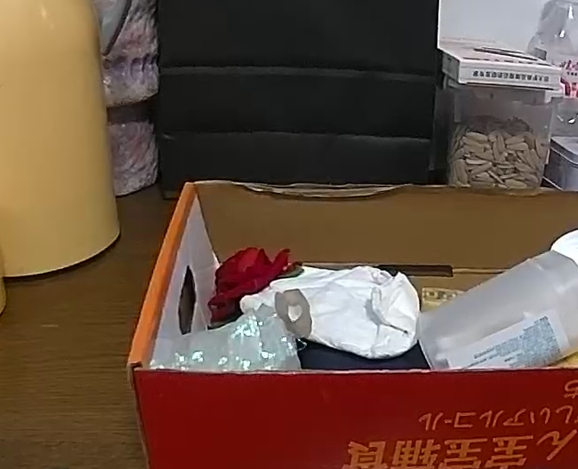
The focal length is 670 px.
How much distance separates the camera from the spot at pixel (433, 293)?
43.5cm.
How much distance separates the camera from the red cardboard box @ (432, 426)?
26.5cm.
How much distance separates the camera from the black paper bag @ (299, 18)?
57.9cm.
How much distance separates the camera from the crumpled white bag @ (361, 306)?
34.8cm.
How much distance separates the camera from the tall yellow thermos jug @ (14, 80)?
43.1cm.
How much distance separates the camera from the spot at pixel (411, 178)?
62.4cm.
